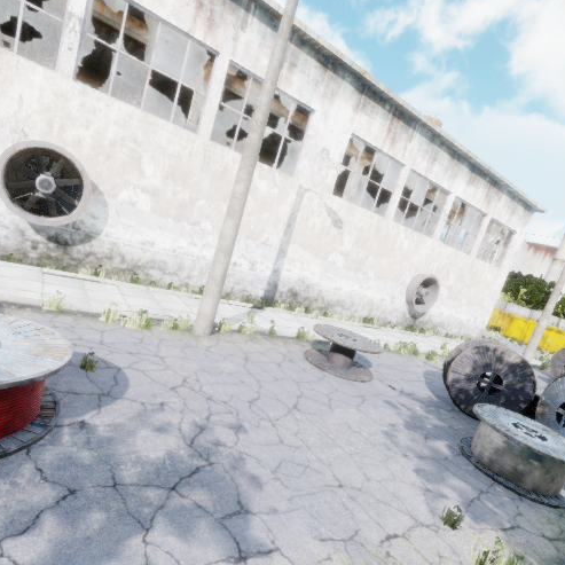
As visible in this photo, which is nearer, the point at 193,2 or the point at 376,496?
the point at 376,496

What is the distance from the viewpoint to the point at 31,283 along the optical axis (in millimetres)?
9563

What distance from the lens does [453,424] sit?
28.2 ft

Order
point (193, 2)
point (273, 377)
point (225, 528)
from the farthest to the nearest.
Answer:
point (193, 2), point (273, 377), point (225, 528)

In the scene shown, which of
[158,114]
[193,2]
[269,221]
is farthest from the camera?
[158,114]

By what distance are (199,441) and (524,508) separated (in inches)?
214

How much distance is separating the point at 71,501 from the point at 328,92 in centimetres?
1527

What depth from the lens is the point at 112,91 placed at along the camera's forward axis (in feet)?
79.5

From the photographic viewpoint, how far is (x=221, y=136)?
3144 centimetres

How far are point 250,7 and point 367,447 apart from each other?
13.6 m

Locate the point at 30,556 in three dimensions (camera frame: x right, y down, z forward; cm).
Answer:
(-205, 223, 285)

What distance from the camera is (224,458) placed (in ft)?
15.7

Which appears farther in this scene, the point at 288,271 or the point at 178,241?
the point at 288,271

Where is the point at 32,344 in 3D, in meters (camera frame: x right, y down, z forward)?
(-3.09, 0.78, 4.55)

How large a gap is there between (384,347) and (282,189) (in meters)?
7.56

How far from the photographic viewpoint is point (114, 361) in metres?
6.64

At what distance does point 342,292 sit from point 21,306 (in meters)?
13.2

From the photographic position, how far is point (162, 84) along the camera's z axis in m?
24.8

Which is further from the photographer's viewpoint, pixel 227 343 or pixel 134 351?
pixel 227 343

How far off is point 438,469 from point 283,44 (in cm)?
952

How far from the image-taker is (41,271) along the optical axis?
10.7 m

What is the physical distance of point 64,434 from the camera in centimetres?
437

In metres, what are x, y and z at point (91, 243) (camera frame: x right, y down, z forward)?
(-6.06, -1.19, 11.84)
